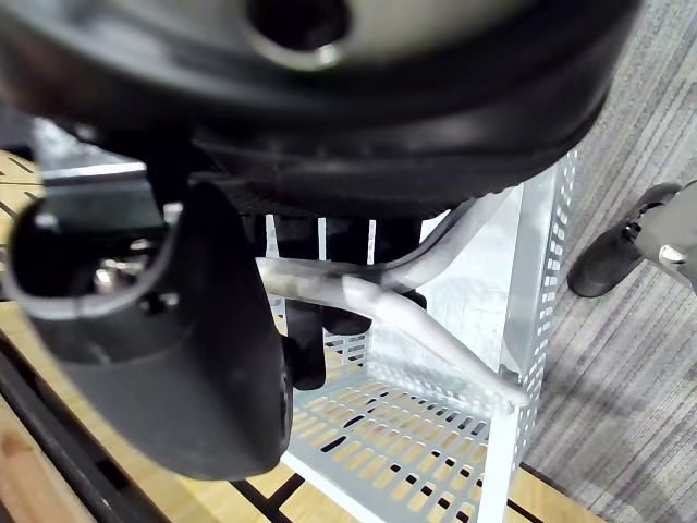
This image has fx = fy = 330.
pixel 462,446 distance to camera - 10 in
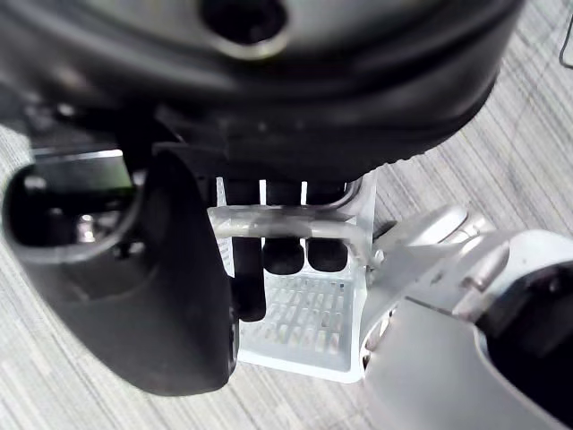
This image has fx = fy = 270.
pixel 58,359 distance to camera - 27 in
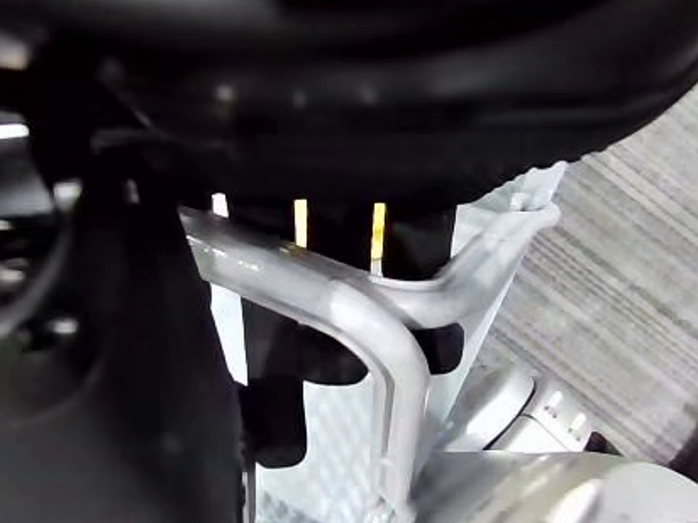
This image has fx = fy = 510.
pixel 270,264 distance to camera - 3 in
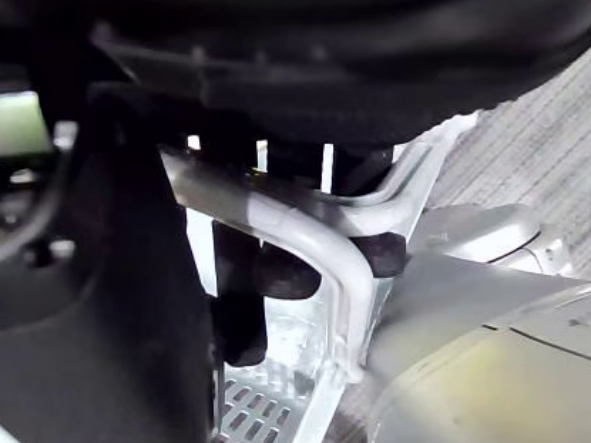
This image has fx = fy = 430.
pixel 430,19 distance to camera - 2 in
